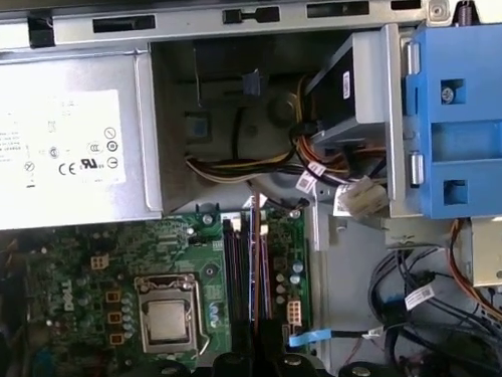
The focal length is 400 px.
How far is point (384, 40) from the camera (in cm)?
17.4
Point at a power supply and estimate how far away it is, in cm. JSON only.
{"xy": [22, 142], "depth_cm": 18.3}
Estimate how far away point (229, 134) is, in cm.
33.3
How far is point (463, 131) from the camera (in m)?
0.18
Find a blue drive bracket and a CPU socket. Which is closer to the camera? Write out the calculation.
Blue drive bracket: at (464, 117), depth ≈ 16.9 cm
CPU socket: at (168, 320), depth ≈ 33.1 cm
Compare the depths: 16.9 < 33.1
Closer: blue drive bracket
